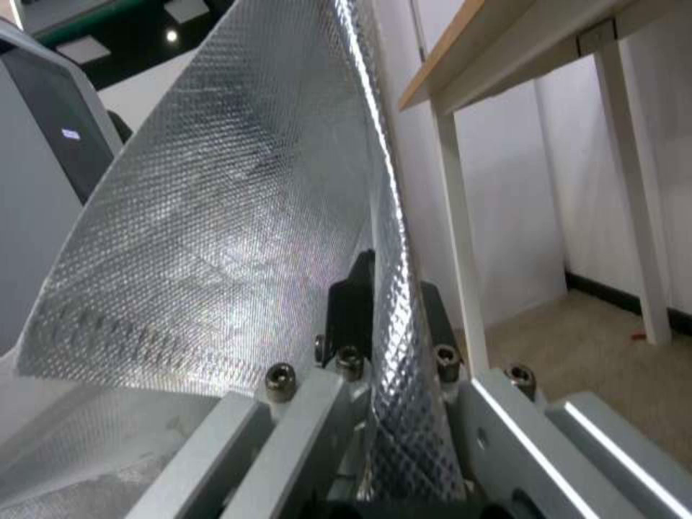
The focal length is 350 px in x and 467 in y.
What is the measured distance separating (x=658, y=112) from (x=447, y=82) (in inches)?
24.75

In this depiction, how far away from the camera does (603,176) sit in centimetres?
113.4

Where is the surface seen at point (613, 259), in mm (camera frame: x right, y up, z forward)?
(905, 13, 1185)

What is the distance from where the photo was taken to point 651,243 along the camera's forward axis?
979 mm

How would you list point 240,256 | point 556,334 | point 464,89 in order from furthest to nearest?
point 556,334 → point 464,89 → point 240,256

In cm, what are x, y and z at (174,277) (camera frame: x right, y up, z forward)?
(-8.8, -0.5, 17.7)

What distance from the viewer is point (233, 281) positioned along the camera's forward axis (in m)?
0.18

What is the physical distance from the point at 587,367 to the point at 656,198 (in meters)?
0.40

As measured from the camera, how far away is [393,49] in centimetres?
133.0

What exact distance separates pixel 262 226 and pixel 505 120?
1.40m

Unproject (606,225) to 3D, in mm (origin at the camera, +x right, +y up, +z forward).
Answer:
(874, 101, 1174)

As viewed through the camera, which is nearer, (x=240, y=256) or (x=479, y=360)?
(x=240, y=256)

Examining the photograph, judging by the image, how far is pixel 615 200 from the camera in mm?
1111

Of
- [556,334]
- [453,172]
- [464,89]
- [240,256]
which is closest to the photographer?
[240,256]

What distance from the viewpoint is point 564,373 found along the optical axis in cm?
102.2

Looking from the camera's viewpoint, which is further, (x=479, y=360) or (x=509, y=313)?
(x=509, y=313)

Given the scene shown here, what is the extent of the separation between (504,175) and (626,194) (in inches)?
18.67

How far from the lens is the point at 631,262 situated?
1104 mm

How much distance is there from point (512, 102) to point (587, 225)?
440 mm

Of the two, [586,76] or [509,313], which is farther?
[509,313]

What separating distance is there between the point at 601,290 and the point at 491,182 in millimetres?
487

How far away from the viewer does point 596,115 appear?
1103mm

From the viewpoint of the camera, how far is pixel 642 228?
3.178 feet
